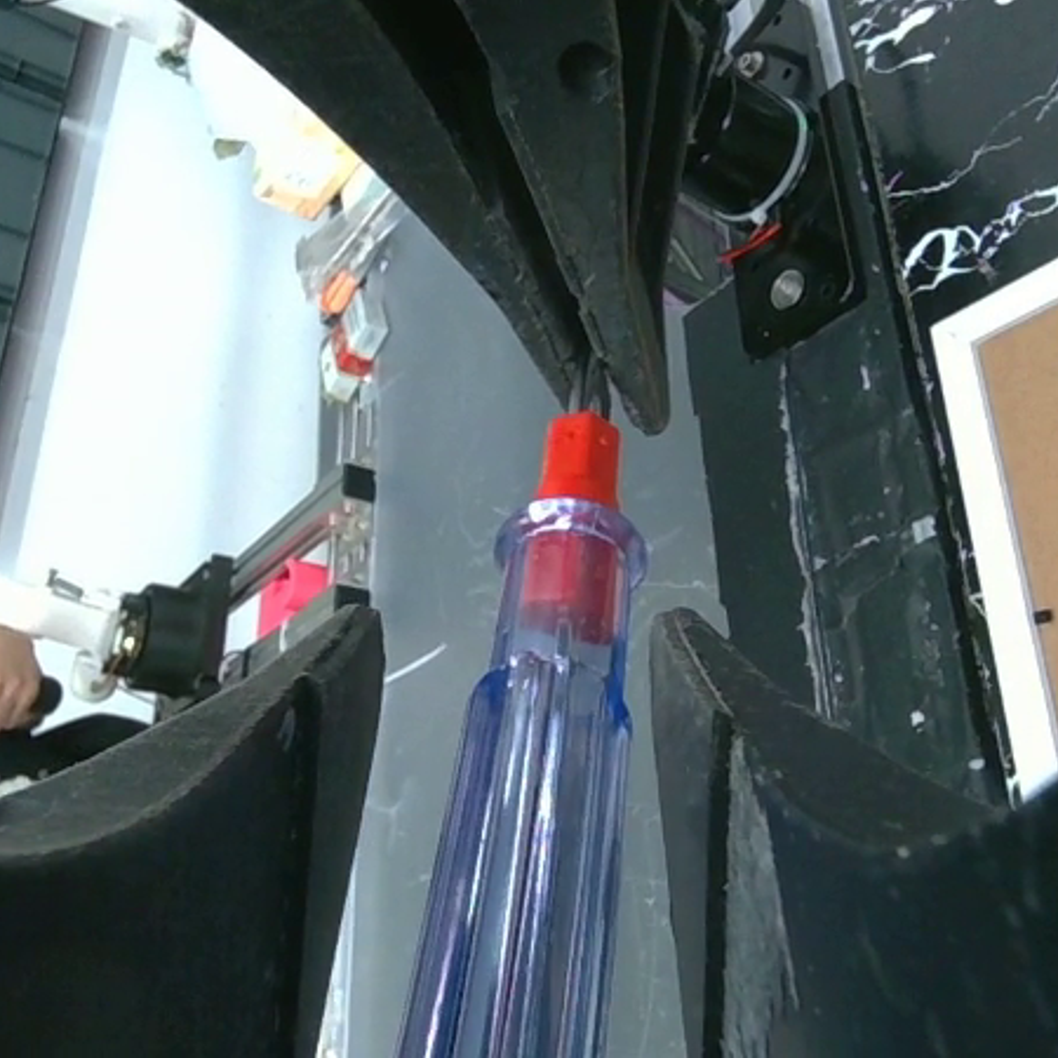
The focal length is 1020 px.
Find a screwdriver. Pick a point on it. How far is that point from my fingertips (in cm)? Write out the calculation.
Where the fingertips would meet: at (509, 625), depth ≈ 14.9 cm
Screwdriver: at (509, 986), depth ≈ 11.3 cm
Forward = object depth − fingertip depth = 11.3 − 14.9 = -3.6 cm
Right of the fingertips ≈ 0.2 cm
Down from the fingertips ≈ 3.6 cm
Straight-line distance = √(forward² + right² + down²) = √((-3.6)² + 0.2² + 3.6²) = 5.1 cm
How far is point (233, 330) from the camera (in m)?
2.51
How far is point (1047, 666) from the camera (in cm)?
34.2
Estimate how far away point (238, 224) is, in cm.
262.6
